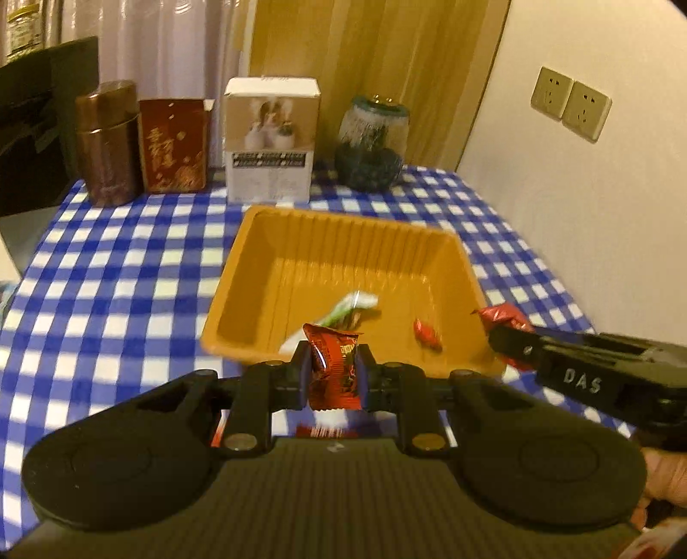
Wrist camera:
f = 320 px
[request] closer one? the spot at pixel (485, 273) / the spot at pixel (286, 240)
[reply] the spot at pixel (286, 240)
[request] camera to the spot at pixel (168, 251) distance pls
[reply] 15.4 inches
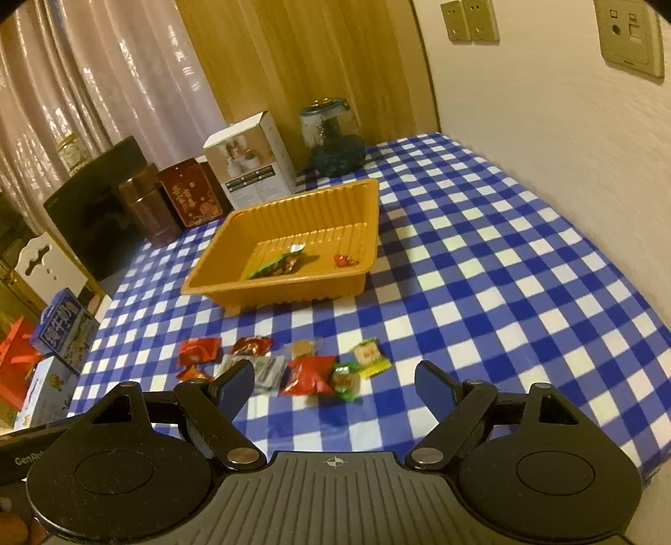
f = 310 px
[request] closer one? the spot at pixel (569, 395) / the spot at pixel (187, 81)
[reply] the spot at pixel (569, 395)
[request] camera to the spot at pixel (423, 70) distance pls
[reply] 24.1 inches
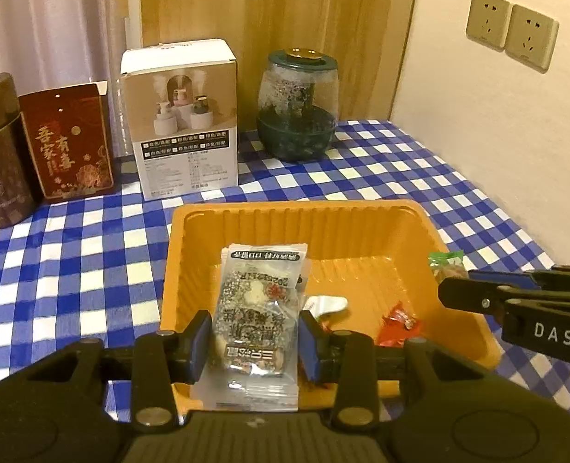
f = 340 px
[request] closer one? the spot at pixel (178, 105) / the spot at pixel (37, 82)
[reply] the spot at pixel (178, 105)
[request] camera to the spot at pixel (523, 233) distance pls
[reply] 18.6 inches
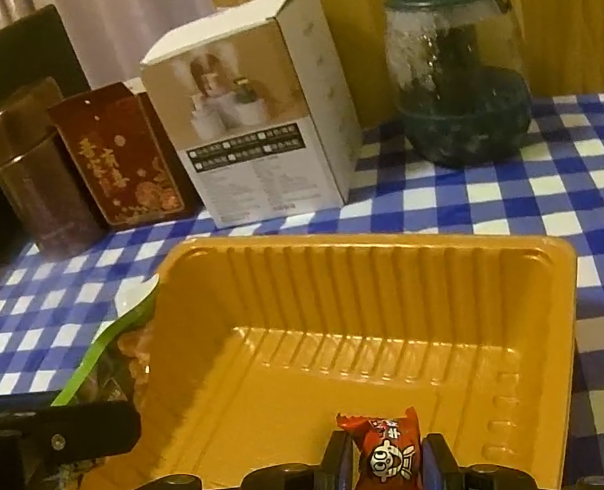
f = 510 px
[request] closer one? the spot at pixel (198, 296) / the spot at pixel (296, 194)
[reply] the spot at pixel (198, 296)
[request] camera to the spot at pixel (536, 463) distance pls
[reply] 6.6 inches
